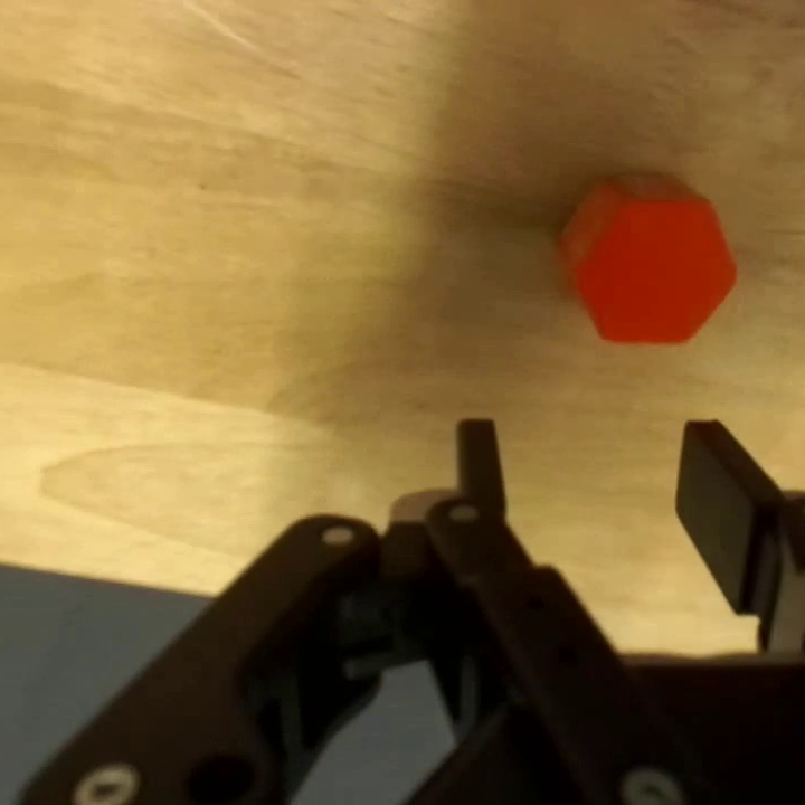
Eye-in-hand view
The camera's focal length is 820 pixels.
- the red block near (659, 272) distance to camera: 7.0 inches
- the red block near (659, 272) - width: 1.4 inches
